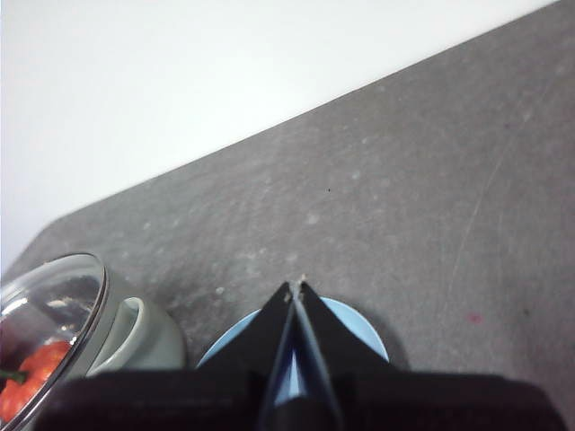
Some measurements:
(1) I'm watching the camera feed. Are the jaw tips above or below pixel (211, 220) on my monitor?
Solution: In the camera image, the jaw tips are below pixel (211, 220).
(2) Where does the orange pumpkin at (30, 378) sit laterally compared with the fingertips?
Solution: The side offset from the fingertips to the orange pumpkin at (30, 378) works out to 23.6 cm left.
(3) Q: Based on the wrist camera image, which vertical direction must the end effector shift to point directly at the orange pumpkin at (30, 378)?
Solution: In my own camera frame, to point at the orange pumpkin at (30, 378) I have to go down.
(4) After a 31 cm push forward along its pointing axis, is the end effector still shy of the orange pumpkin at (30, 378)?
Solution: no
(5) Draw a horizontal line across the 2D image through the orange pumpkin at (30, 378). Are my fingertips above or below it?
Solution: In the 2D image, the fingertips are above the orange pumpkin at (30, 378).
